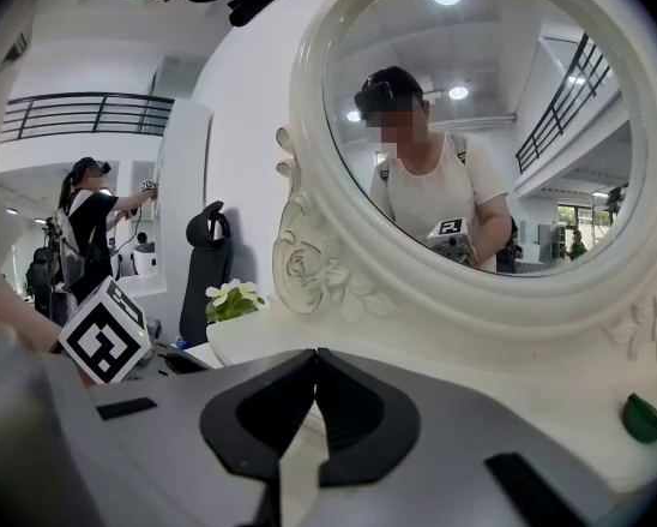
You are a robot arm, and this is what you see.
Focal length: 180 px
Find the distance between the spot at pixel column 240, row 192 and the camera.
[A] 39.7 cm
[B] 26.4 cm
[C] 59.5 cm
C
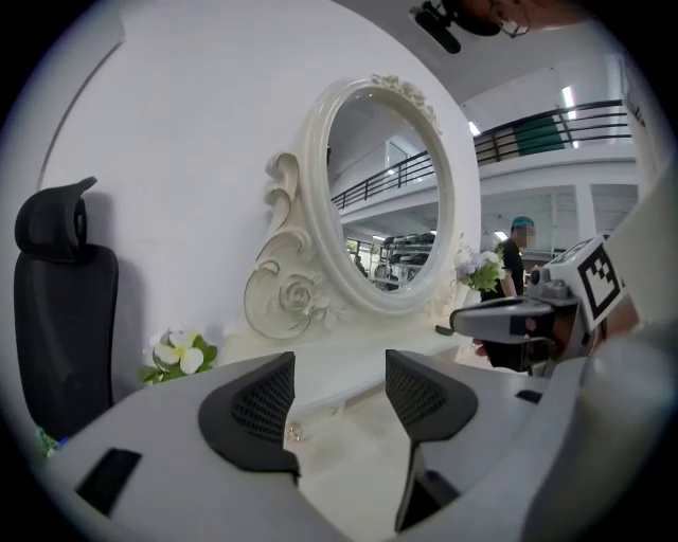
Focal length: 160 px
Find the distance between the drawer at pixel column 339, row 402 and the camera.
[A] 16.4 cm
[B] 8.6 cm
A
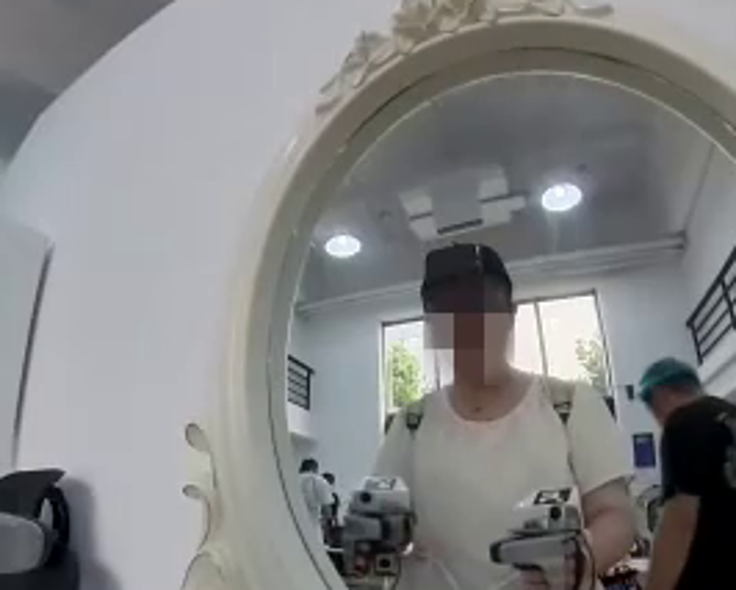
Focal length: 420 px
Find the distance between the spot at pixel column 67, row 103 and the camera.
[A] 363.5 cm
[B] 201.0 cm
B
